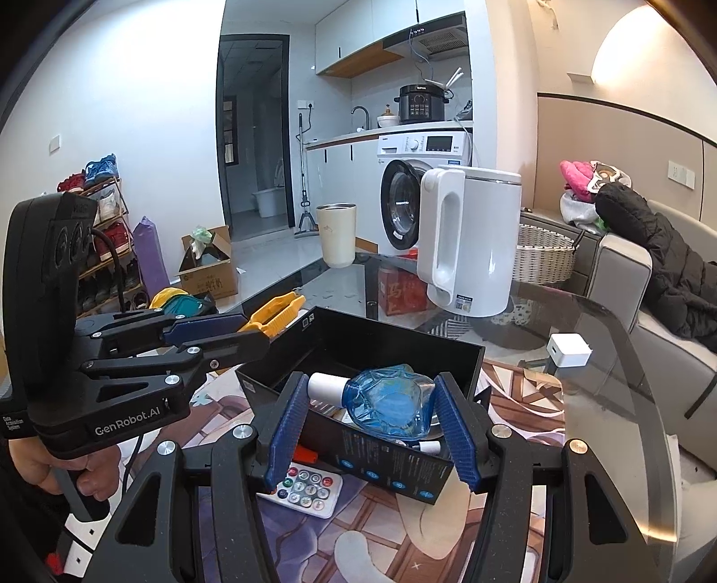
is the point at column 489, row 483 nearer to camera compared to the point at column 249, row 147
Answer:
yes
Quick sanity check: the point at column 205, row 268 more than 700 millimeters out from the camera?
Answer:
yes
Is the point at column 345, row 105 nearer than 4000 millimeters to the camera or not?
Answer:
yes
What is the distance between the camera and the point at column 222, row 429?
Answer:
~226 millimeters
Compare the depth of the point at column 311, row 421 and the point at column 429, row 89. Which is farther?
Answer:
the point at column 429, row 89
